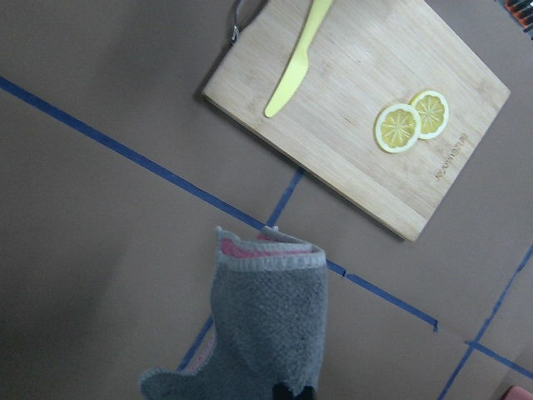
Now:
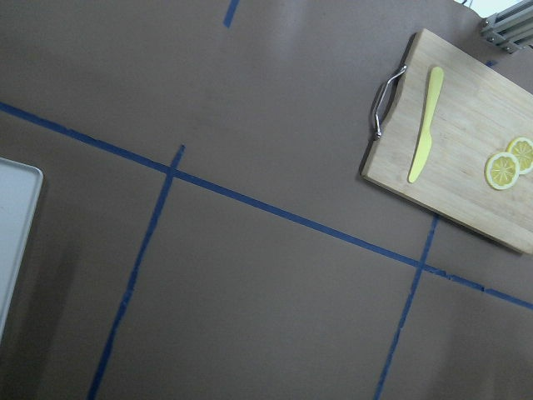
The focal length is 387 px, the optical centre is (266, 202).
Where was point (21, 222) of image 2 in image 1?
out of view
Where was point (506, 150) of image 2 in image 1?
[410, 103]
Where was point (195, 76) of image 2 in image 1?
out of view
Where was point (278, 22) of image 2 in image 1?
out of view
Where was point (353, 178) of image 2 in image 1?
[190, 95]
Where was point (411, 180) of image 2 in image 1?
[269, 114]
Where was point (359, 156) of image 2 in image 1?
[203, 65]
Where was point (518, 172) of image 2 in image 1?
[418, 134]
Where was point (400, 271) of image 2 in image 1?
[237, 230]
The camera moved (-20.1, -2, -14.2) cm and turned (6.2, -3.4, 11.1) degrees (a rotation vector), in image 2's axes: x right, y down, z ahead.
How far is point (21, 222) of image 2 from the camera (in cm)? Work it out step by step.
Match in image 1: out of view, so can't triangulate
Depth by eye ≈ 46.8 cm
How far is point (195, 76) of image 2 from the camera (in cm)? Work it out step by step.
Match in image 1: out of view, so can't triangulate
Depth by eye ≈ 50.9 cm
